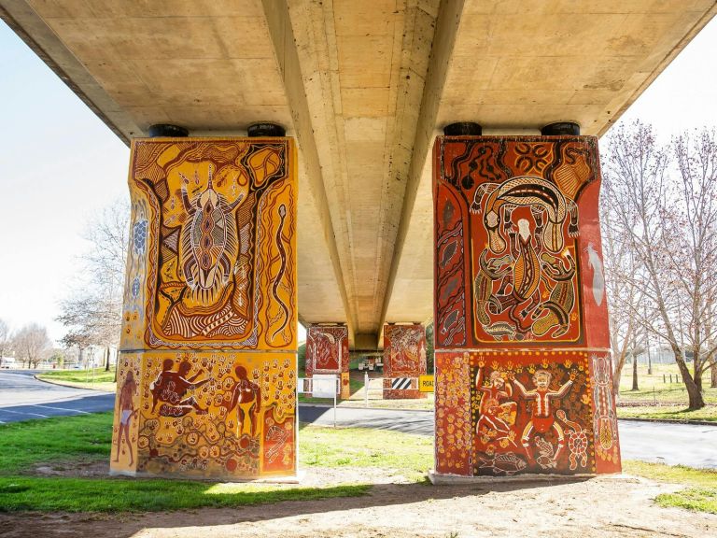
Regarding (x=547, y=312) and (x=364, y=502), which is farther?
(x=547, y=312)

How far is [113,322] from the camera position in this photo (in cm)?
2641

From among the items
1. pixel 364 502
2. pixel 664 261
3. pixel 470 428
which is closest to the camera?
pixel 364 502

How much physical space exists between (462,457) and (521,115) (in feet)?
15.2

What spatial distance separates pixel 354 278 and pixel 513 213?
590 inches

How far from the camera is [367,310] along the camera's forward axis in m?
31.5

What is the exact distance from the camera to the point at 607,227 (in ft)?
73.3

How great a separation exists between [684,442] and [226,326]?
9.93m

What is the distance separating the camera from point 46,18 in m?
5.49

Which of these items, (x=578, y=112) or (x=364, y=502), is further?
(x=578, y=112)

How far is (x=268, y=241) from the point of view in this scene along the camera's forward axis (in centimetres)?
791

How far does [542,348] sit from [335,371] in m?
24.3

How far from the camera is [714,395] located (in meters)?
22.8

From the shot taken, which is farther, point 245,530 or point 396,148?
point 396,148

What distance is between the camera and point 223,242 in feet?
25.8

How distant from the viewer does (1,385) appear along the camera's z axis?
27.5 m

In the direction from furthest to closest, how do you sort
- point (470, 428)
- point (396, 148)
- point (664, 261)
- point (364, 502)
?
point (664, 261)
point (396, 148)
point (470, 428)
point (364, 502)

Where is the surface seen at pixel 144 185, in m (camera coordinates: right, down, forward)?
(-3.05, -1.19, 8.12)

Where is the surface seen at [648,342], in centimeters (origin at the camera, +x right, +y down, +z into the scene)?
(1237, 313, 2431)

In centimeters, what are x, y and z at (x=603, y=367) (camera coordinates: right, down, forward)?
(324, 130, 753)

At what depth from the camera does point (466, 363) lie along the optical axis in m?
7.46

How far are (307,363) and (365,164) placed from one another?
2199 centimetres

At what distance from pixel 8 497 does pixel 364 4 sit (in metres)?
6.41
